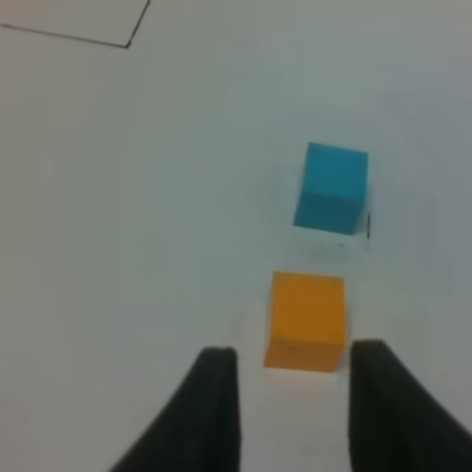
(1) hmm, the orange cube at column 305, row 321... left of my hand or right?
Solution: Right
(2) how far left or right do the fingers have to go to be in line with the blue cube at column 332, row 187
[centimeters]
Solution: 4.7 centimetres right
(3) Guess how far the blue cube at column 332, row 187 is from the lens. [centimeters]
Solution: 41.2 centimetres
